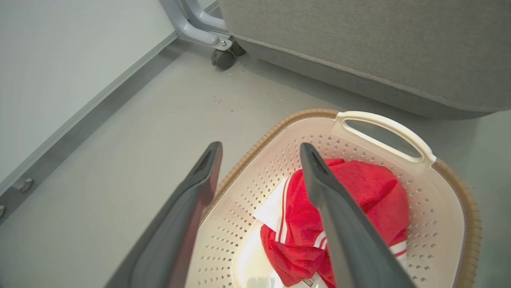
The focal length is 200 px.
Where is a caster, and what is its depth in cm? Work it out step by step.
Pixel: (222, 57)
Opposite edges: (211, 59), (235, 59)
Apparent size = 235 - 211 = 24 px
True size: about 7.0 cm
Distance = focal length * true size / apparent size = 200 * 7.0 / 24 = 58.3 cm
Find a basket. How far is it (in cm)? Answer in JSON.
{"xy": [229, 264], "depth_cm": 28.4}
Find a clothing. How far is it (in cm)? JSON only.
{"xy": [293, 236], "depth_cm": 27.6}
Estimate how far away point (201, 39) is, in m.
0.58
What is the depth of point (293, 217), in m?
0.28
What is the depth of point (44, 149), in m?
0.44
